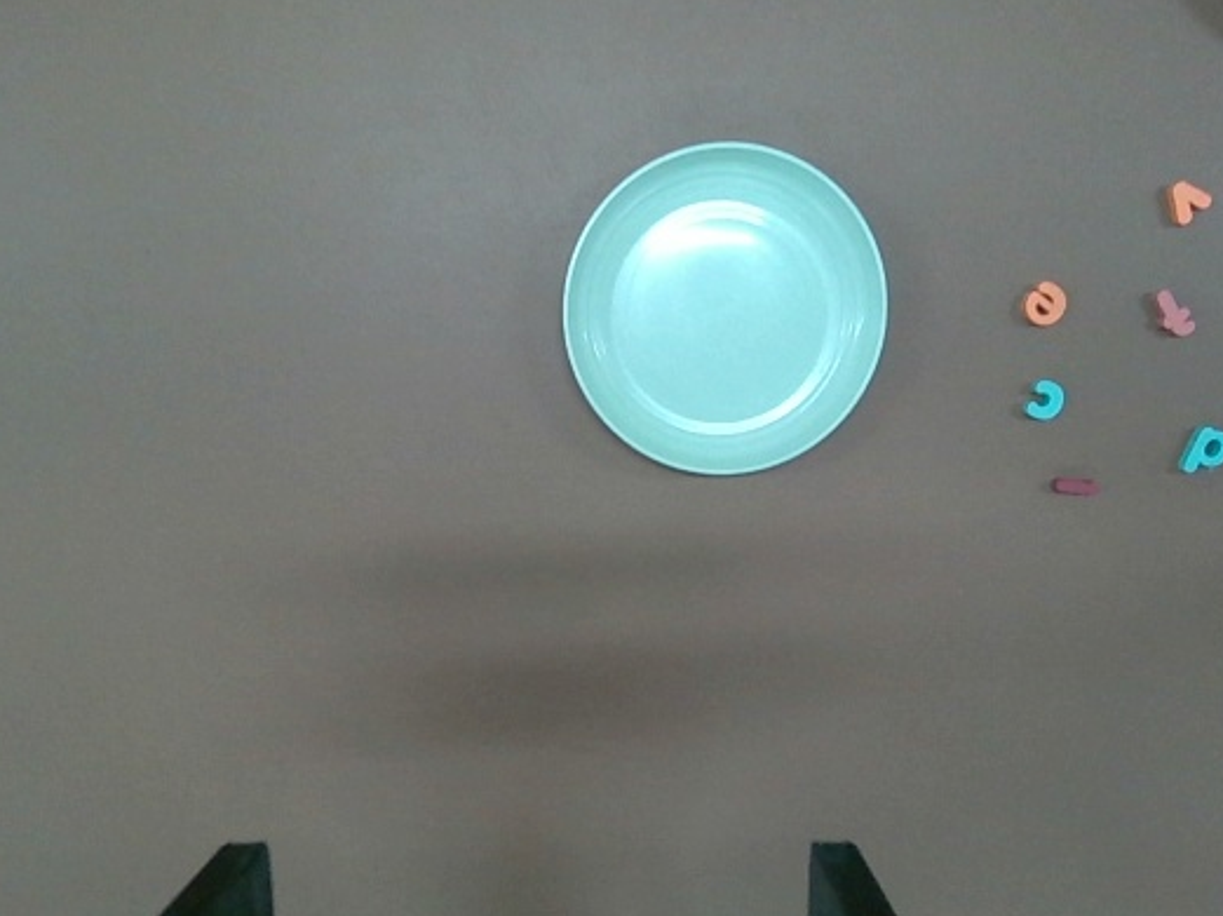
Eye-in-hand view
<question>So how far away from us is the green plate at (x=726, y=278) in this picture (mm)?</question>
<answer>The camera is 565mm from the green plate at (x=726, y=278).</answer>
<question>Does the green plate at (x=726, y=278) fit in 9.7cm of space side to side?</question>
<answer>no</answer>
